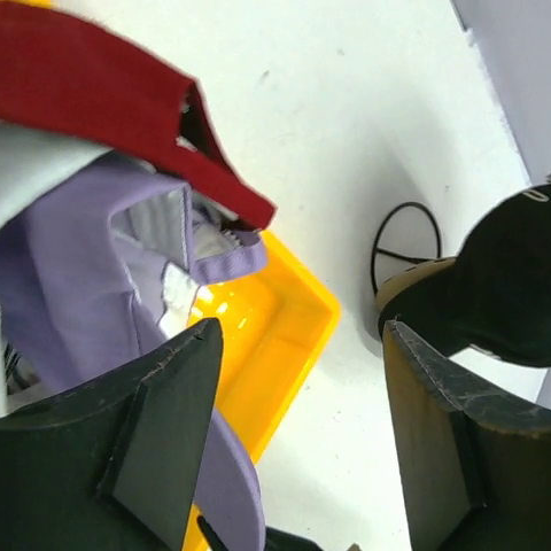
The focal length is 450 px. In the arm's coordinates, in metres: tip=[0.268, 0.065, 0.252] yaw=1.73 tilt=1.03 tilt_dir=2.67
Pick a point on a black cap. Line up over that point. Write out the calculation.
Black cap: at (545, 276)
Where the gripper would land: (78, 274)
Error right in the image ~ 0.299 m
Error up in the image ~ -0.007 m
Image right, in the arm's axes = (cos(yaw), sin(yaw)) = (cos(1.73), sin(1.73)) = (-0.159, 0.987)
Image up, in the arm's axes = (-sin(yaw), cos(yaw)) = (-0.987, -0.159)
Move = error right * image right + error up * image up = 0.299 * (-0.159, 0.987) + (-0.007) * (-0.987, -0.159) = (-0.041, 0.296) m
Target = tip + move = (0.268, 0.065) + (-0.041, 0.296) = (0.227, 0.361) m
Length of the move = sqrt((-0.041)**2 + 0.296**2) = 0.299 m
Lined up before the move (within 0.02 m)? 0.299 >= 0.02, so no
